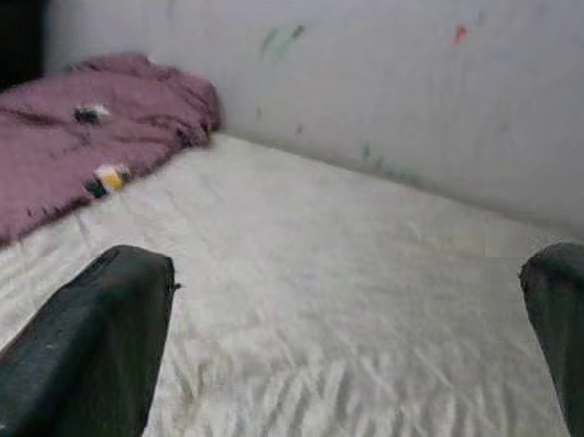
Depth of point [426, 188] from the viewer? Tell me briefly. About 131.6 centimeters.
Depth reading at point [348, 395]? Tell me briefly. That's 65.1 centimeters.
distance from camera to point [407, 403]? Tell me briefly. Depth: 65.5 centimeters.
